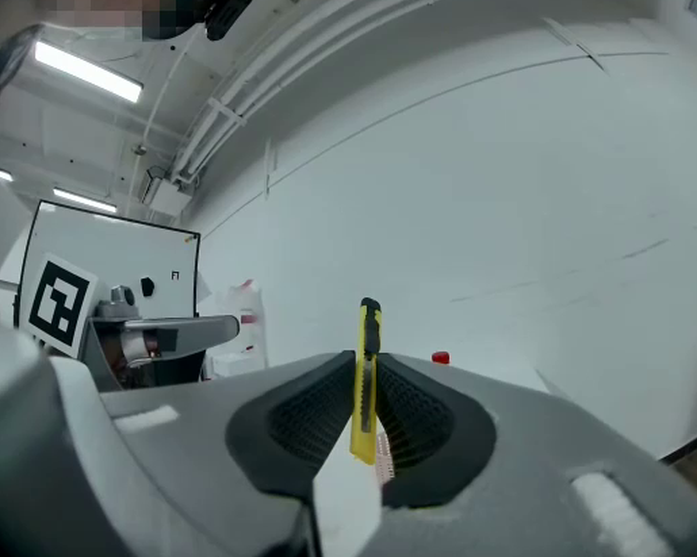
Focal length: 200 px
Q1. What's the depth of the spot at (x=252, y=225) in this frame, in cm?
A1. around 156.8 cm

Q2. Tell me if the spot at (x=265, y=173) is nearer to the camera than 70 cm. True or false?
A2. false

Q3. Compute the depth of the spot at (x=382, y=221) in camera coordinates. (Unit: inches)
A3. around 36.2 in

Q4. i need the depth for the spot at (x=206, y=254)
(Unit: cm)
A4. around 213.6 cm

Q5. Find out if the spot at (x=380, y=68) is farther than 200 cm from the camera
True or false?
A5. false

